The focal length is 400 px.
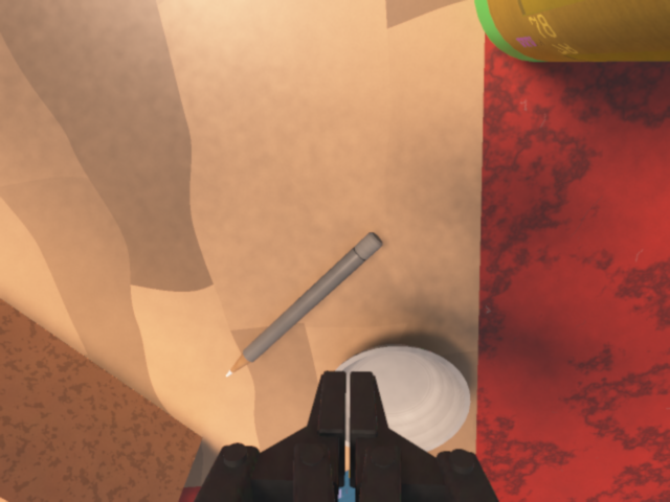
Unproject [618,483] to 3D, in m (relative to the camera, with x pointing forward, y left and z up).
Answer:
(0.273, -0.192, -0.158)

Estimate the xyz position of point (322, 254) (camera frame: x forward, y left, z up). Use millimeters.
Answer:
(205, 6, -2)

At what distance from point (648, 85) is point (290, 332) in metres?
0.202

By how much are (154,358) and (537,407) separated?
23.2 centimetres

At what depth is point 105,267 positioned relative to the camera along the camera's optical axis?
211mm

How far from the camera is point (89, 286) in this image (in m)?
0.216

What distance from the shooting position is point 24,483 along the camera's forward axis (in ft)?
0.583

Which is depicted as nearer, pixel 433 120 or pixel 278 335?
pixel 433 120

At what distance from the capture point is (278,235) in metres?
0.201

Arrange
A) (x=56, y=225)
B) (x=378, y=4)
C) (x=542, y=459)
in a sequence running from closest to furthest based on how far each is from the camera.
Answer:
(x=378, y=4)
(x=56, y=225)
(x=542, y=459)

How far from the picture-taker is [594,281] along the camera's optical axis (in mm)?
208

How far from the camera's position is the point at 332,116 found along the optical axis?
0.176 metres

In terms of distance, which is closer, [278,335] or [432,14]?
[432,14]

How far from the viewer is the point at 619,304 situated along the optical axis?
21.4 cm

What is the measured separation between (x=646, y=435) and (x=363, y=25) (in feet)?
0.958

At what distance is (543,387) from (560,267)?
81mm

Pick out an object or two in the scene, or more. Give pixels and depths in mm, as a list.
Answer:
- pen [309, 299]: 206 mm
- bowl [414, 392]: 237 mm

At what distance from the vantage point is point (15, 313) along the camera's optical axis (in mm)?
221
